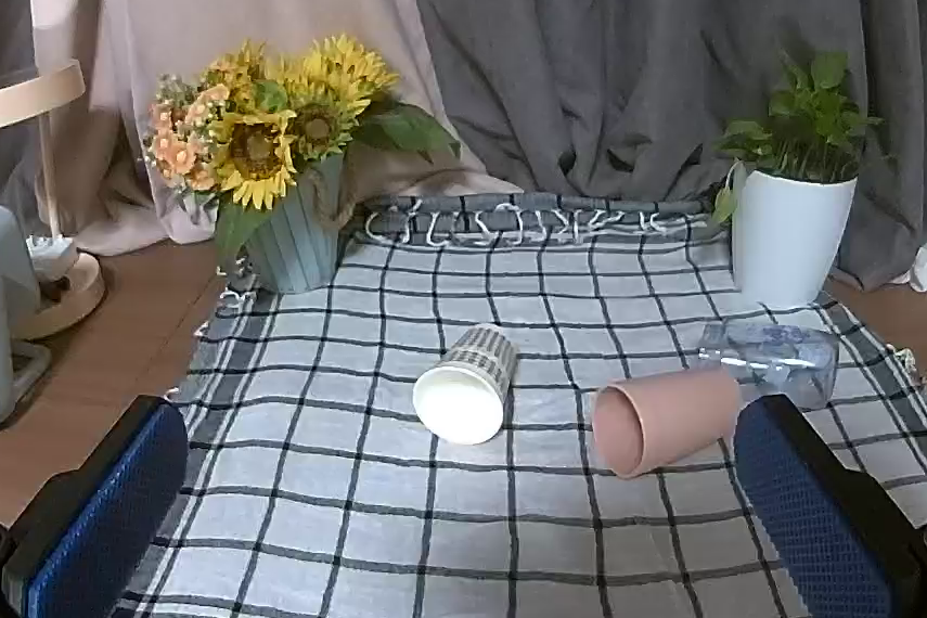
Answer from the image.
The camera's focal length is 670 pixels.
Prompt: Which is nearer to the camera, would you say: the sunflower pot or the checked cloth?
Response: the checked cloth

Prompt: Before I do anything, I need to know how wide the white paper cup at (466, 384) is. (in centimeters)
Response: 6.9 cm

Prompt: Which is the far one, the white planter or the pink cup at (667, 422)?
Response: the white planter

Prompt: How long is the white paper cup at (466, 384), measured along its longest visible side? (in centimeters)
Response: 10.0 cm

